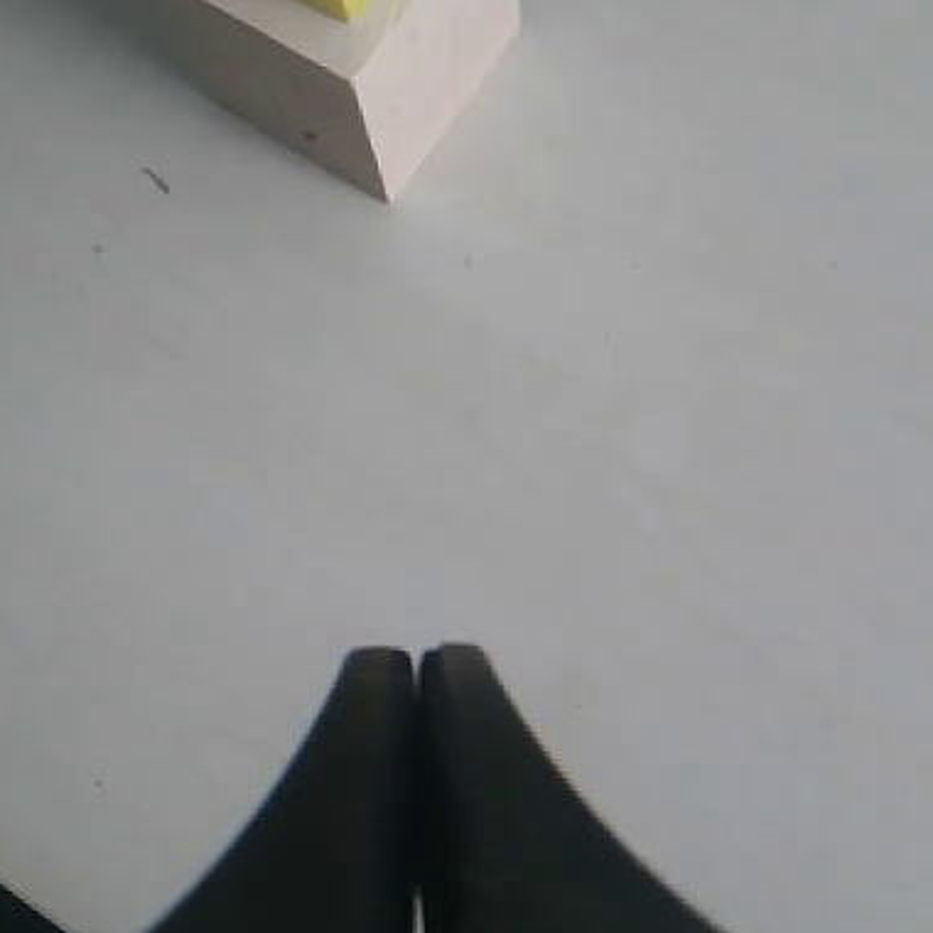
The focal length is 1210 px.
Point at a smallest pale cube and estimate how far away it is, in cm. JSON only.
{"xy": [364, 94], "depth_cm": 34.8}
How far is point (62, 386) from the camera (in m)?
0.409
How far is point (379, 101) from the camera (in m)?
0.359
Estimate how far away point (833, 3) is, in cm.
41.3
